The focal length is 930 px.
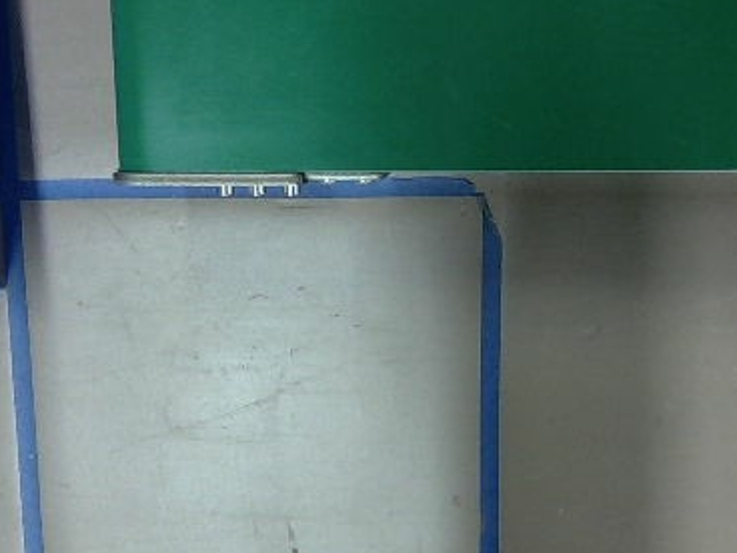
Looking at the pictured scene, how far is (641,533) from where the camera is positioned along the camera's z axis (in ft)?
1.580

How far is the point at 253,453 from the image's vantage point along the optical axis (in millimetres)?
486

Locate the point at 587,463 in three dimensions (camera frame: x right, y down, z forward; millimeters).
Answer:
(114, 98, 478)

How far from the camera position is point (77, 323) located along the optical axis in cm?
48.1

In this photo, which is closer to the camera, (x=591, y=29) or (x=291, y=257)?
(x=591, y=29)

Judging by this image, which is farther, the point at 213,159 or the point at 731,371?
the point at 731,371

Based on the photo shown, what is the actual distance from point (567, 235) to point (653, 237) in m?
0.043

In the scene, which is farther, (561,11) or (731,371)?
(731,371)

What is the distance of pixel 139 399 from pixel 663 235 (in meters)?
0.280

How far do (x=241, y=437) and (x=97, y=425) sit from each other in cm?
7.5

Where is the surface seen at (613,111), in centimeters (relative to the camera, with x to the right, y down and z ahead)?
(10.3, -6.9, 38.5)

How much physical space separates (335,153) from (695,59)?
0.508ft

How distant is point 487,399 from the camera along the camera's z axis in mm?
476

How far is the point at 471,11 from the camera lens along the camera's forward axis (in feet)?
1.255

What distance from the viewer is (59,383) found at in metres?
0.486

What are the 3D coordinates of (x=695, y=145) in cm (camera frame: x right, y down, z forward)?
(13.8, -5.5, 38.5)

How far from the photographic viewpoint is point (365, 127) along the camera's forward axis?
0.390 metres

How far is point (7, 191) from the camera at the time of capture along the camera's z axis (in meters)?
0.472

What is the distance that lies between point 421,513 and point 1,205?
265 mm

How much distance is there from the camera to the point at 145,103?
393 millimetres

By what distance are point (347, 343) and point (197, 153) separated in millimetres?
132
